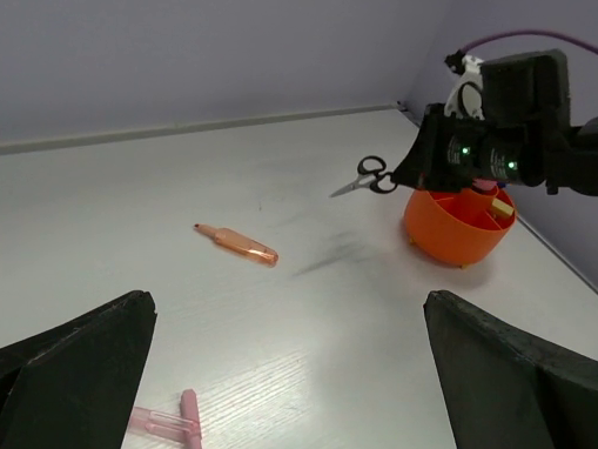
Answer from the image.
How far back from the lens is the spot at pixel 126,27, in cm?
62.7cm
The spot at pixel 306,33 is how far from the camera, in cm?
78.6cm
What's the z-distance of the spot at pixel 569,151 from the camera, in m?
0.402m
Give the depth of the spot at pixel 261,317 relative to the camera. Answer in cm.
53.3cm
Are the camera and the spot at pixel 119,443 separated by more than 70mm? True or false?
True
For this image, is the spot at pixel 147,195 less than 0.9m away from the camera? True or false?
True
